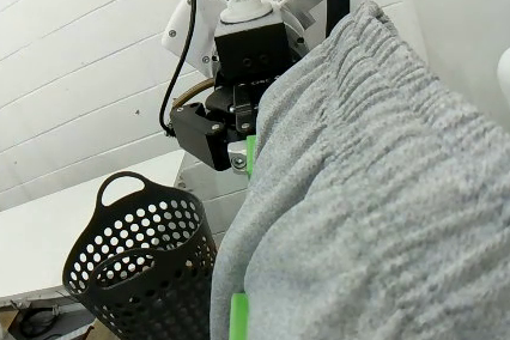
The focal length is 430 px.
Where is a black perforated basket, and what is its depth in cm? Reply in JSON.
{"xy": [116, 259], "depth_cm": 72.1}
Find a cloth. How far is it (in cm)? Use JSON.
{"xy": [436, 313], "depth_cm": 7.9}
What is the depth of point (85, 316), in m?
2.08
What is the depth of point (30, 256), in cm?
116.0
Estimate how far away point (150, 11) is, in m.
1.59
